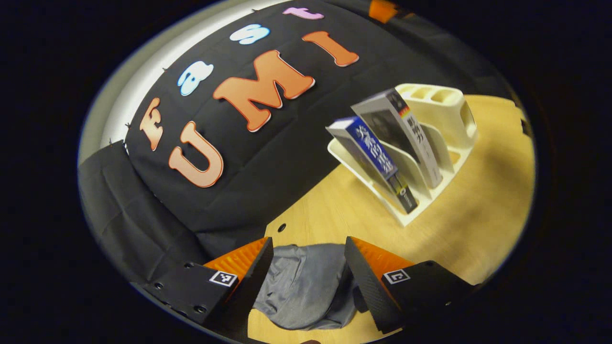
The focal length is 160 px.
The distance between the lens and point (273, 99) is 568 millimetres.
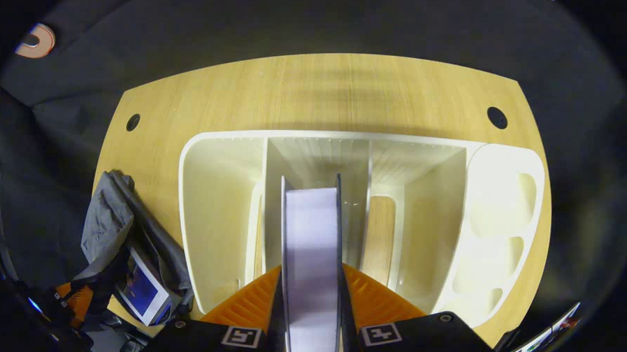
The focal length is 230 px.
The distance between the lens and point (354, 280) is 121 millimetres.
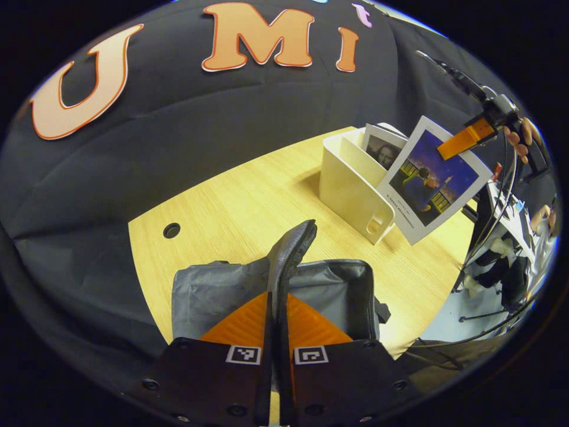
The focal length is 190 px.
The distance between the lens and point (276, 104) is 531 millimetres.
